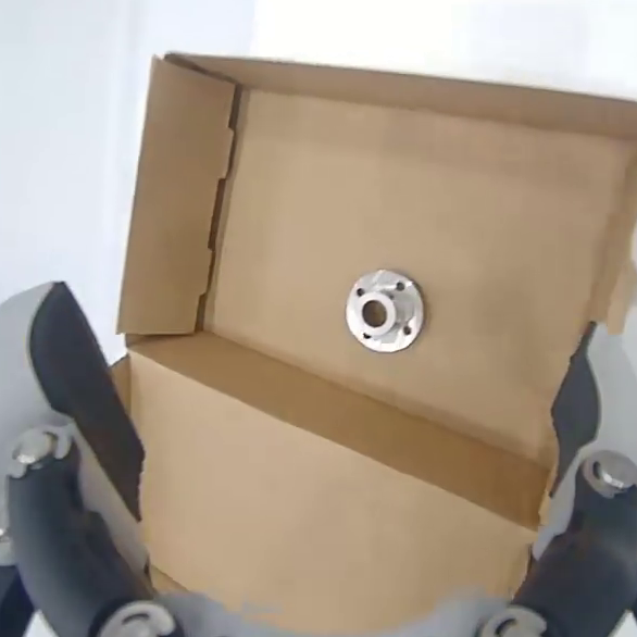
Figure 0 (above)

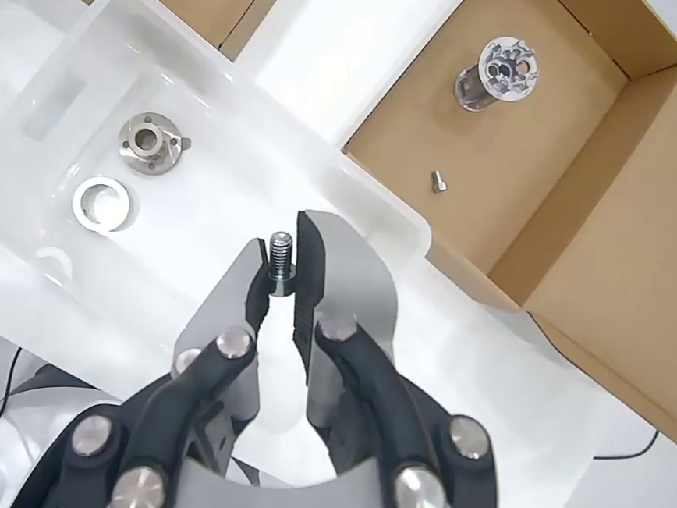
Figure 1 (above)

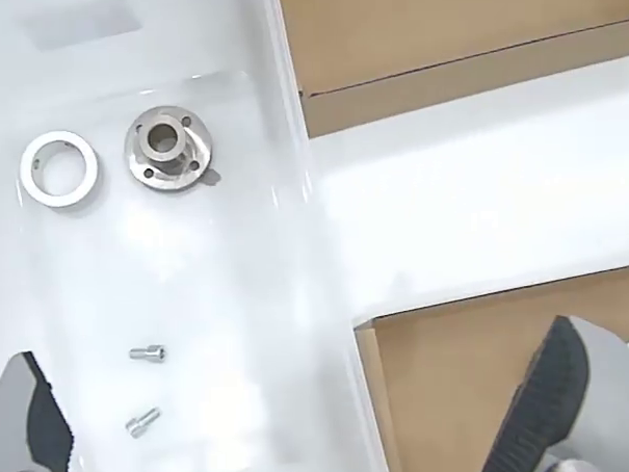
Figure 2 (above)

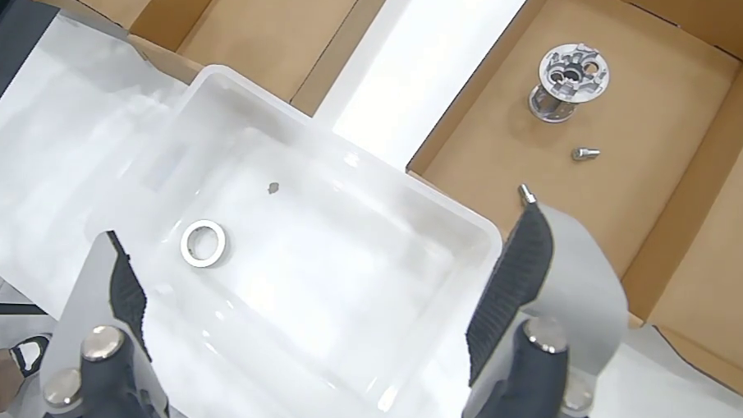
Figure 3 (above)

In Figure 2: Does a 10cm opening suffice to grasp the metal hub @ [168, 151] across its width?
Yes

